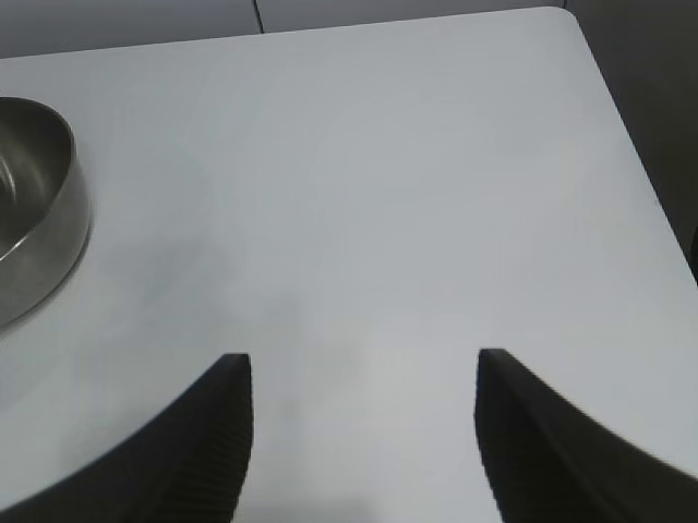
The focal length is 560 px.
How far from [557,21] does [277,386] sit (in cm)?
50.2

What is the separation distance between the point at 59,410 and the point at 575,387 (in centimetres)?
31.1

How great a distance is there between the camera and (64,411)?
0.34 m

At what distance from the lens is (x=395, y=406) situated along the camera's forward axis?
33.1cm

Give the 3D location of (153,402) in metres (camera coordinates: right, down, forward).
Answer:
(-0.122, 0.094, 0.345)

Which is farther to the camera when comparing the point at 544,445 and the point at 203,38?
the point at 203,38

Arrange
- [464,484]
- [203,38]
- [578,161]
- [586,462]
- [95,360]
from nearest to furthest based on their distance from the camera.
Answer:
1. [586,462]
2. [464,484]
3. [95,360]
4. [578,161]
5. [203,38]

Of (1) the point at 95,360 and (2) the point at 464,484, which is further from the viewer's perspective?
(1) the point at 95,360

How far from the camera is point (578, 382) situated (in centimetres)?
33.3

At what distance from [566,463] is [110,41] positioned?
744 millimetres

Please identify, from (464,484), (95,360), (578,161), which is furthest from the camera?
(578,161)

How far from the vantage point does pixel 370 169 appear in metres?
0.47

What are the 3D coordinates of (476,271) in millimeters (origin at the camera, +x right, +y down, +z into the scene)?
(87, 16, 393)

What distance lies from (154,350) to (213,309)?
45mm

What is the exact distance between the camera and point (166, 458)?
79 millimetres

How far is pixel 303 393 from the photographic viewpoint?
0.34m

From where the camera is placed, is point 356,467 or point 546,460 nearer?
point 546,460

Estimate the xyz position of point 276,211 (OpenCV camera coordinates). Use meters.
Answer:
(-0.061, -0.030, 0.447)

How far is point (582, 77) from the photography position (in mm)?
537

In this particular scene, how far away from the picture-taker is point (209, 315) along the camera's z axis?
384 mm

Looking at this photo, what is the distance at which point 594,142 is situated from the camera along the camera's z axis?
475 millimetres

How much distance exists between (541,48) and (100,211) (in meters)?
0.45

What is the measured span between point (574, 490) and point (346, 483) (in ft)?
0.83
